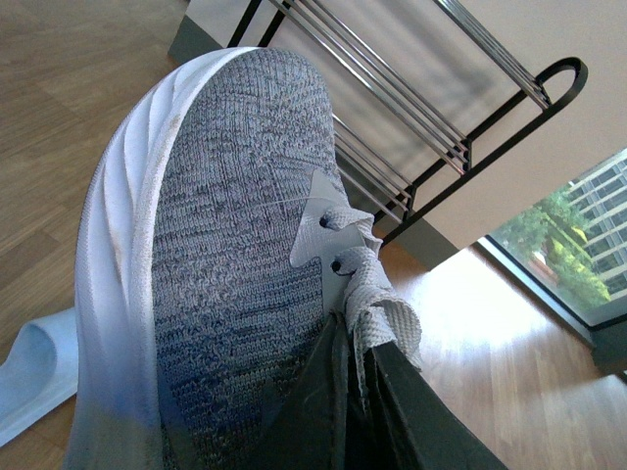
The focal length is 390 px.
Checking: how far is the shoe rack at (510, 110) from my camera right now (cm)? 73.4
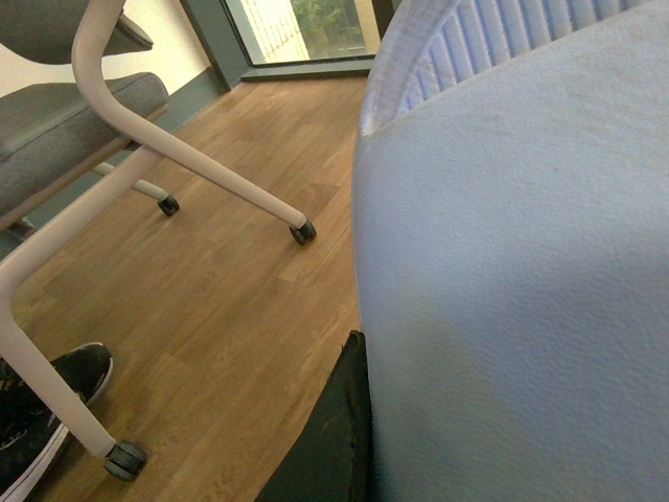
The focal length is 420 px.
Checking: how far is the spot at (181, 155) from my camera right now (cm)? 59.3
